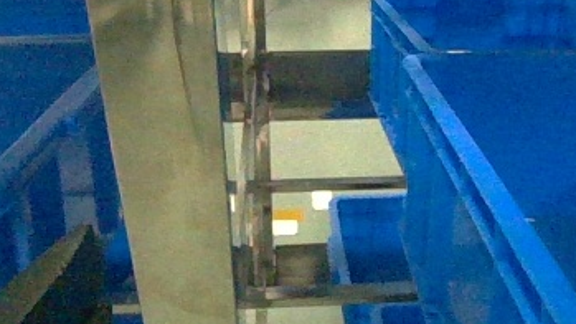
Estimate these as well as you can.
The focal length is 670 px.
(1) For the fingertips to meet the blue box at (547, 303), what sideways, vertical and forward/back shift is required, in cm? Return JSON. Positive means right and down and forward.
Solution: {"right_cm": 8.0, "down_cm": 13.1, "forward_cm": 11.0}
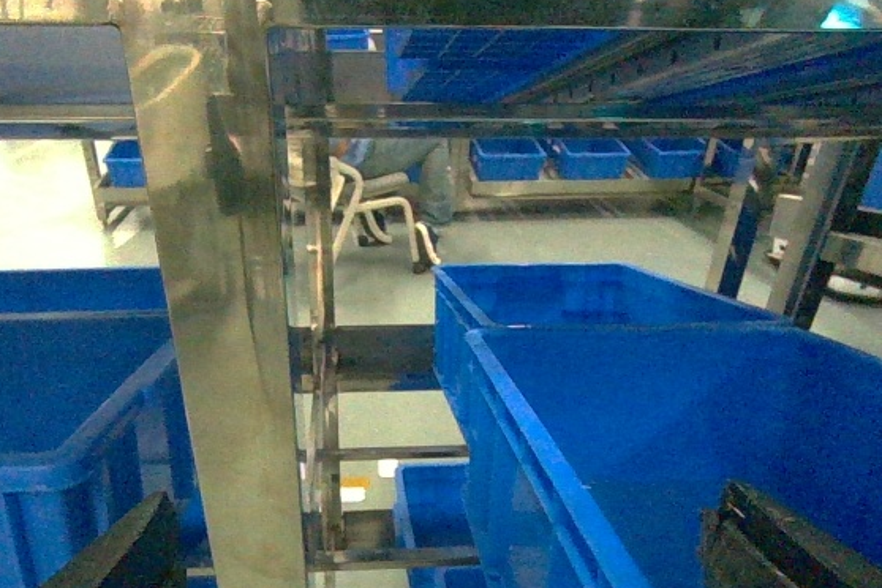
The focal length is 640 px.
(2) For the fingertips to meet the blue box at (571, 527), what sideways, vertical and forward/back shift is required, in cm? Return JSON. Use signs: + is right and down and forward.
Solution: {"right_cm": 8.0, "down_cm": 14.9, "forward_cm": 15.1}
